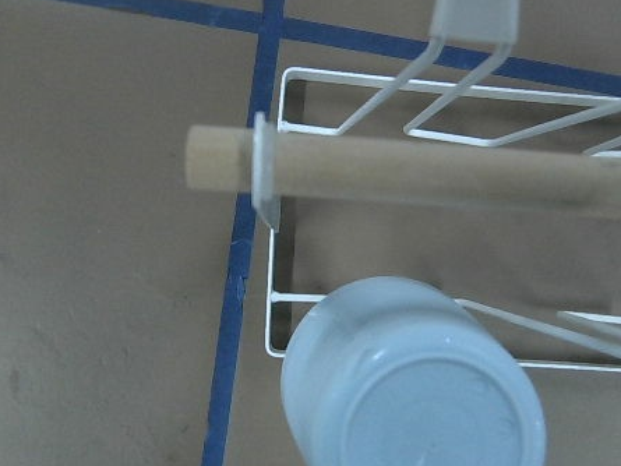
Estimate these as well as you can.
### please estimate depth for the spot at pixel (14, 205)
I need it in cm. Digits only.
30.3

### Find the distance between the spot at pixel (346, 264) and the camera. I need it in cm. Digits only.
30.5

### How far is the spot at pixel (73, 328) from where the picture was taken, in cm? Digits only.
30.2

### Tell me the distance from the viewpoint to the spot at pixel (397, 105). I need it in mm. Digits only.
306

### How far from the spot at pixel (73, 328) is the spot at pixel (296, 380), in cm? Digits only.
15.1

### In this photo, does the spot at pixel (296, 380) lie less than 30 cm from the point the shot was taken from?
Yes

